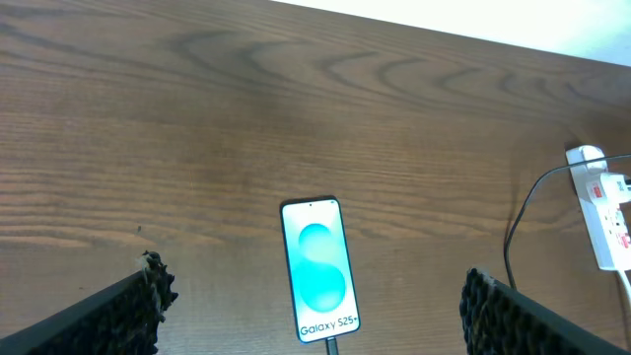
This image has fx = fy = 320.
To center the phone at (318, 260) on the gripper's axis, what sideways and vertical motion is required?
right: 0.1 cm, down: 18.2 cm
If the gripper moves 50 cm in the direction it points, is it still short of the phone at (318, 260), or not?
nope
